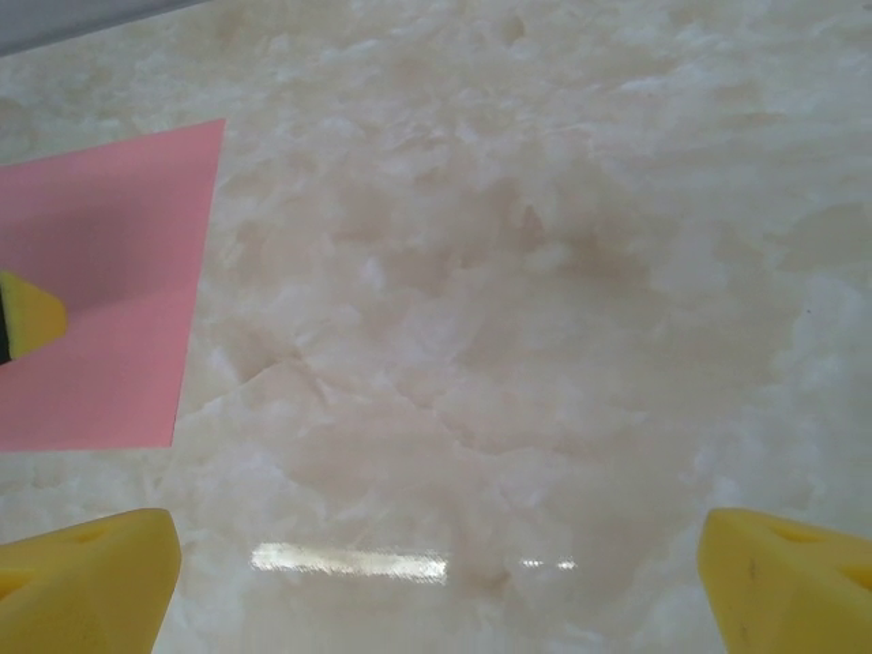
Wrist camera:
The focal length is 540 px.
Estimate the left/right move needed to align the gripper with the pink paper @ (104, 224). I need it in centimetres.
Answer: left by 18.6
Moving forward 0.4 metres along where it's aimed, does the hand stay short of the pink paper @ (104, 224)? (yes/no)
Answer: No.
